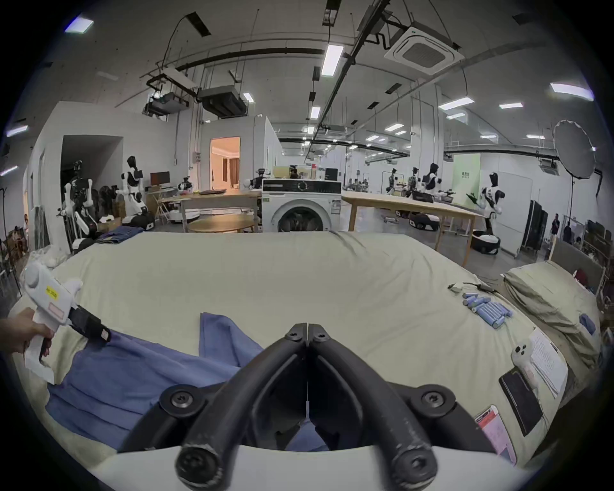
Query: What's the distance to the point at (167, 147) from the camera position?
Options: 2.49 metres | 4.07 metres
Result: 4.07 metres
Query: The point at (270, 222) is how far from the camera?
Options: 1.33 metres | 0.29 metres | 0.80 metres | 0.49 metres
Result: 1.33 metres
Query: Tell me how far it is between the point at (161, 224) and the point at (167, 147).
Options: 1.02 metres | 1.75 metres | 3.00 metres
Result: 3.00 metres
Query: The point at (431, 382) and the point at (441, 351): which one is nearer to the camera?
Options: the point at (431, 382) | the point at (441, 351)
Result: the point at (431, 382)
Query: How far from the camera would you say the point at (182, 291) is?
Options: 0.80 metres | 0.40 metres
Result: 0.40 metres
